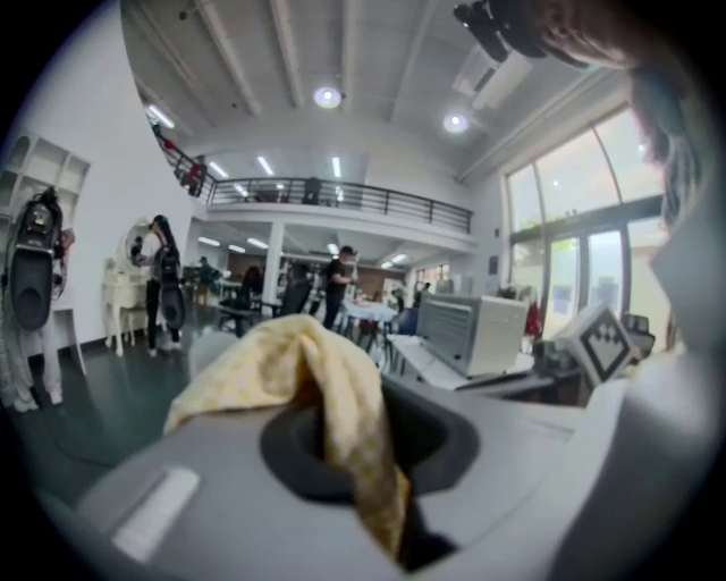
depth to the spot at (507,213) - 321.4 centimeters
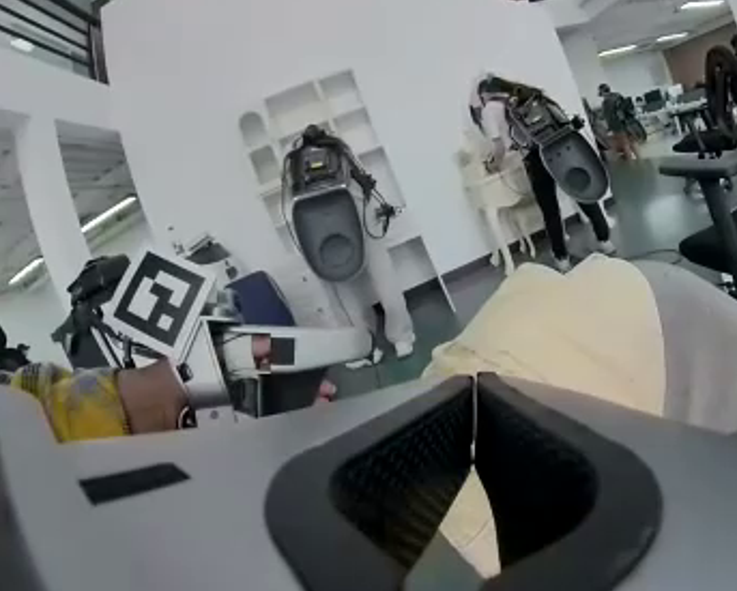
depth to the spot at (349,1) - 190.1 centimeters
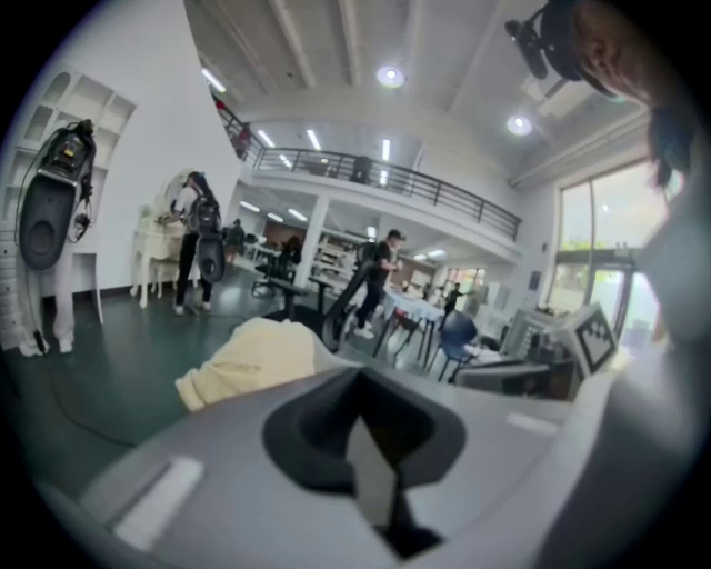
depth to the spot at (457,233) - 343.4 centimeters
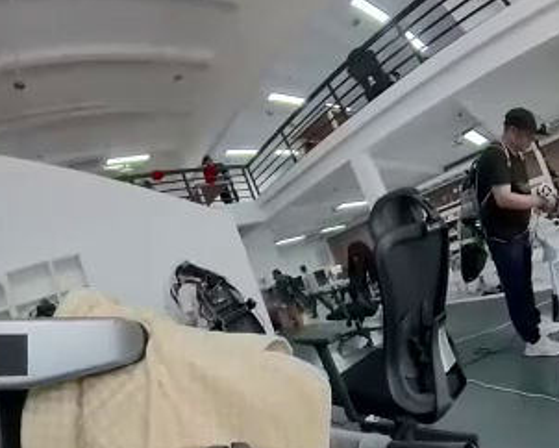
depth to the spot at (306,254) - 662.0 centimeters
